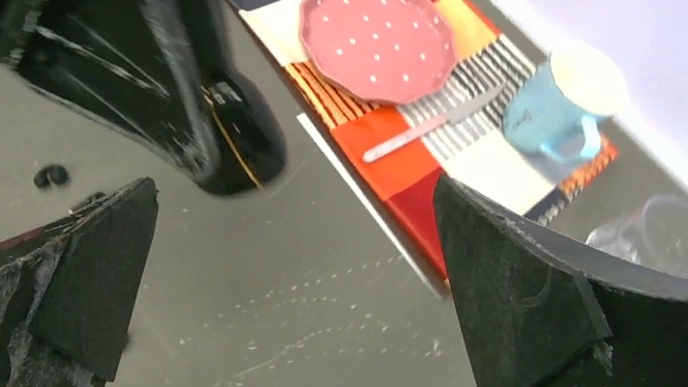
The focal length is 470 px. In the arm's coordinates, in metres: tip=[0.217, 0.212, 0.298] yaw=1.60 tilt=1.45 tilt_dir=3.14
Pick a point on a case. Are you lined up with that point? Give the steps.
Case: at (242, 135)
Where the gripper would land if it went straight down: (218, 332)
Offset right in the picture ≈ -0.016 m, ignoring height (the point only appears right of the landing spot because of the viewpoint)
Offset up in the picture ≈ 0.028 m
Picture right, in the arm's axes = (cos(yaw), sin(yaw)) = (cos(1.60), sin(1.60)) = (-0.029, 1.000)
Picture up, in the arm's axes = (-sin(yaw), cos(yaw)) = (-1.000, -0.029)
Move = offset right · picture right + offset up · picture up = -0.016 · (-0.029, 1.000) + 0.028 · (-1.000, -0.029) = (-0.028, -0.017) m
New position = tip + move = (0.217, 0.212) + (-0.028, -0.017) = (0.189, 0.195) m
Length of the move = √((-0.028)² + (-0.017)²) = 0.033 m
Lined up (within 0.02 m)? 0.033 ≥ 0.02, so no
